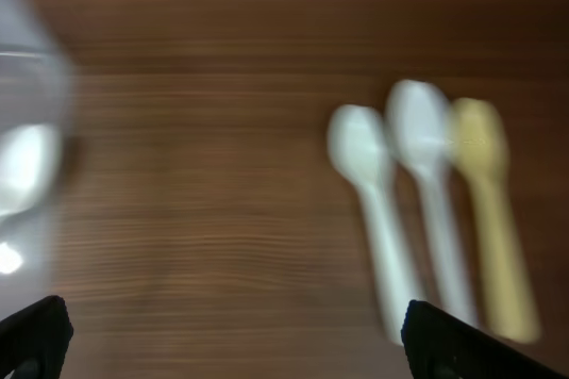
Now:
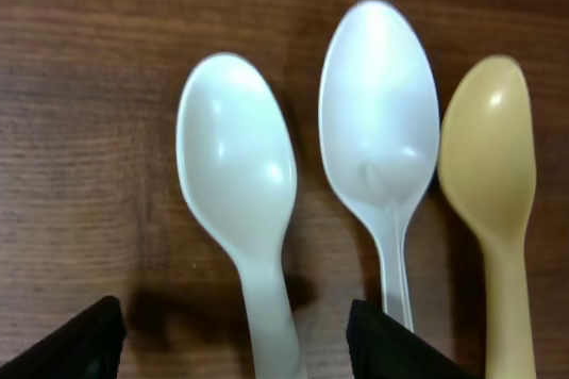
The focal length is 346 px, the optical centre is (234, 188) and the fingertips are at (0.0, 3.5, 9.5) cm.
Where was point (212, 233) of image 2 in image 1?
[344, 175]
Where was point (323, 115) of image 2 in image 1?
[393, 125]
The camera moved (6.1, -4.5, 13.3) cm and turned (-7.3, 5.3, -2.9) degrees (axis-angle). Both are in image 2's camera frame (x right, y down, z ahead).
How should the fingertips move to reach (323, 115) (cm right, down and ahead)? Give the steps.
In image 1: (393, 125)
Lens distortion: small
With the camera's turn undone = (393, 125) rotated by (7.3, -5.3, 2.9) degrees = (364, 89)
Parallax in x = 364 − 323 = 41 px
Pixels from centre = 364 − 234 = 130 px
Depth = (focal length × move right − pixels from centre × move ahead) ÷ parallax = (346 × 6.1 − 130 × 13.3) ÷ 41 = (2110.6 − 1729) ÷ 41 = 381.6 ÷ 41 = 9.3 cm
Right of the camera = (x − centre x) × depth ÷ focal length = (323 − 234) × 9.3 ÷ 346 = 2.4 cm
Down from the camera = (y − centre y) × depth ÷ focal length = (115 − 188) × 9.3 ÷ 346 = -2.0 cm
From the fingertips = (right, down, depth) − fingertips = (2.4, -2.0, 9.3) − (0.0, 3.5, 9.5) = (2.4, -5.5, -0.2) cm
Between the fingers? no
